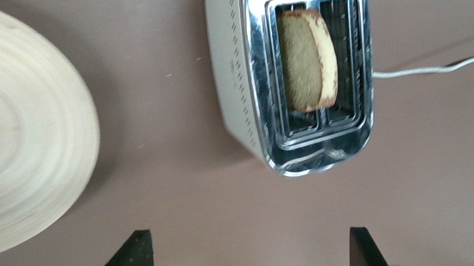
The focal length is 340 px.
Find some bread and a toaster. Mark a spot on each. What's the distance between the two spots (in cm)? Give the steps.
Bread: at (307, 60), depth ≈ 33.2 cm
Toaster: at (255, 77), depth ≈ 34.2 cm
Difference across the image ≈ 5.4 cm
Depth difference = 34.2 - 33.2 = 1.0 cm
Distance = √(difference across the image² + depth difference²) = √(5.4² + 1.0²) = 5.5 cm
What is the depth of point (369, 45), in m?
0.39
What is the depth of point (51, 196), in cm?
41.9
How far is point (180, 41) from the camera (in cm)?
47.6
